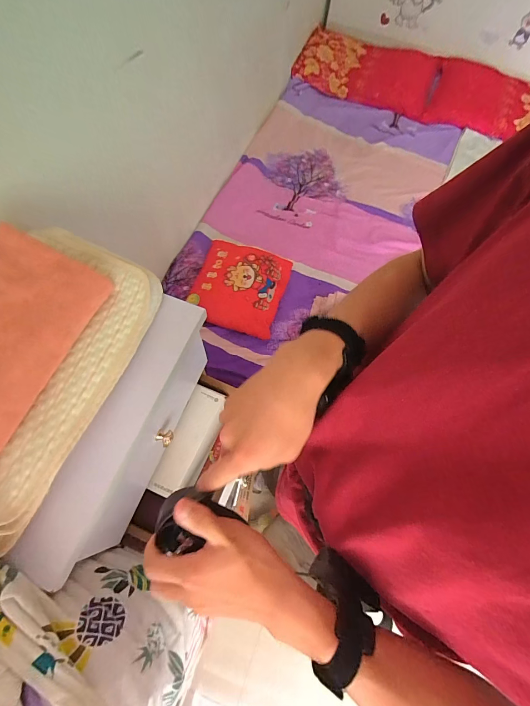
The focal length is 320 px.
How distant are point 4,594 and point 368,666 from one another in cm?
38.5

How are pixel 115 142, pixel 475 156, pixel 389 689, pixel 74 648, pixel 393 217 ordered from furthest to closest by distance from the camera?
pixel 475 156 → pixel 393 217 → pixel 115 142 → pixel 74 648 → pixel 389 689

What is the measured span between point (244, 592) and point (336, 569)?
10.5 centimetres

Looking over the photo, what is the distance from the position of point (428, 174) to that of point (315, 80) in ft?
2.27

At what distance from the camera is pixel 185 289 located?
3.639 feet

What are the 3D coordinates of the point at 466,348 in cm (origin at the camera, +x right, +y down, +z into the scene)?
(12.6, -0.3, 20.2)

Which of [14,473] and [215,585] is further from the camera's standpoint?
[14,473]

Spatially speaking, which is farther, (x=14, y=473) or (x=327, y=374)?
(x=14, y=473)

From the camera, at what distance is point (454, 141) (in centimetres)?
157.2

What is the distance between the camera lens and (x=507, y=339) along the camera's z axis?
18.2 cm

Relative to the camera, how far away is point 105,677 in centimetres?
36.9

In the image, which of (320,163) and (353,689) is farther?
(320,163)

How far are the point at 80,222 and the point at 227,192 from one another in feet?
2.26

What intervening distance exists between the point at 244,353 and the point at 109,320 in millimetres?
558

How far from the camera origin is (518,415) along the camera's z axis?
0.17 m

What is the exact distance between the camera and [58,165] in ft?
3.75

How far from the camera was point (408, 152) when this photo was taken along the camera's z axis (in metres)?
1.53

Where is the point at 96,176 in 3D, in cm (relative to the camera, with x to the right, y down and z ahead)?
(-64.1, -67.3, 123.5)

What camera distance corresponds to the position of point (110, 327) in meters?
0.50

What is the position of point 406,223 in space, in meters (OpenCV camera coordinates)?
(0.597, -0.546, 1.367)

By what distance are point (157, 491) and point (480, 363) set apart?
0.64 meters

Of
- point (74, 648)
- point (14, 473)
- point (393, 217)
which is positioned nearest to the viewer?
point (74, 648)

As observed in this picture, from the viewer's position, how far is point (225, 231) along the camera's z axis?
1233 millimetres
